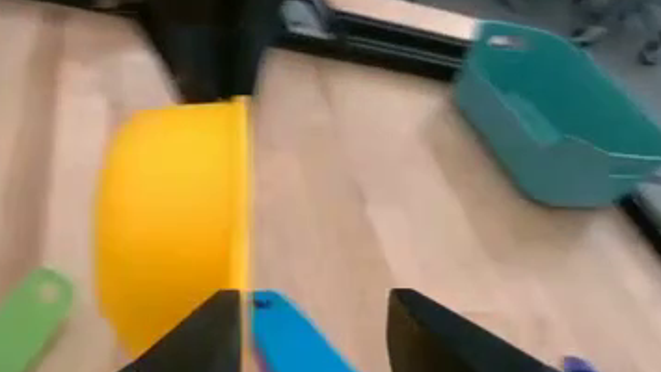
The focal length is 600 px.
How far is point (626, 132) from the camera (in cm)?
57.0
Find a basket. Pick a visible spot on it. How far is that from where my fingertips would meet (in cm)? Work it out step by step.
Where the fingertips would meet: at (313, 311), depth ≈ 10.9 cm
Basket: at (580, 144), depth ≈ 48.4 cm
Ahead = object depth − fingertip depth = 48.4 − 10.9 = 37.5 cm
Right of the fingertips ≈ 25.2 cm
Down from the fingertips ≈ -7.1 cm
Straight-line distance = √(ahead² + right² + down²) = √(37.5² + 25.2² + (-7.1)²) = 45.7 cm
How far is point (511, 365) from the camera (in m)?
0.074
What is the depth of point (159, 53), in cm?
22.1
